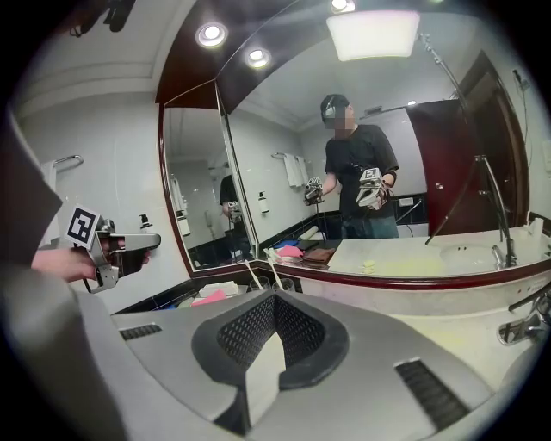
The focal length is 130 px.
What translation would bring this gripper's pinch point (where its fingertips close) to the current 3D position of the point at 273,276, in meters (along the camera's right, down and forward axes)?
(-0.010, 0.174, 0.426)

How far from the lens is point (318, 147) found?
5.129ft

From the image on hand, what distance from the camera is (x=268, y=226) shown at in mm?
1088

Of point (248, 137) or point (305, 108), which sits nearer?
point (248, 137)

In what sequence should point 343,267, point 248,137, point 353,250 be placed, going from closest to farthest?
point 343,267
point 353,250
point 248,137

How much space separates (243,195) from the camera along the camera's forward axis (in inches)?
36.19

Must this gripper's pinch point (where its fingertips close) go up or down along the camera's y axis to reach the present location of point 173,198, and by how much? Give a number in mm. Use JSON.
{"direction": "up", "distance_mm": 186}

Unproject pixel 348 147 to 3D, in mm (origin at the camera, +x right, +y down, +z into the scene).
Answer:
(451, -484, 697)

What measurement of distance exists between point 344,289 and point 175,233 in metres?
0.78

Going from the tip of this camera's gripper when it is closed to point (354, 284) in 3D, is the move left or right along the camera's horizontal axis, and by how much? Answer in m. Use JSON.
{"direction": "right", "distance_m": 0.222}

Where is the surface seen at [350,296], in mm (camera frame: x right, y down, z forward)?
(220, 219, 329)

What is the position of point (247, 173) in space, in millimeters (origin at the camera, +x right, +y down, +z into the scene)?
(-231, -391, 959)

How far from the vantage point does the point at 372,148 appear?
0.61 m

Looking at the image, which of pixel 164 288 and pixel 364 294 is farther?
pixel 164 288

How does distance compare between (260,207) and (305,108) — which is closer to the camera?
(260,207)

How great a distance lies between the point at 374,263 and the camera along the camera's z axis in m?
0.53

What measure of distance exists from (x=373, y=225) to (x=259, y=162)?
3.366ft

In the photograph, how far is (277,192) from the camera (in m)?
1.21

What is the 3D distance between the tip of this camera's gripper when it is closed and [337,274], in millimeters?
322

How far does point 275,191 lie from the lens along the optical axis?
119.1 centimetres

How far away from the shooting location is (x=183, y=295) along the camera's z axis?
564mm

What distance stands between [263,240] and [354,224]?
2.302 feet

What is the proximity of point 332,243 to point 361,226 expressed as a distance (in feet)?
0.78

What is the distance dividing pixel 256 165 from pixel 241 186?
0.26 m

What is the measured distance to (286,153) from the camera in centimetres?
128.5

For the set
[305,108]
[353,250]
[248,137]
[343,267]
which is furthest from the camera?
[305,108]

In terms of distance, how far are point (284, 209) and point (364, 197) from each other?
0.84 meters
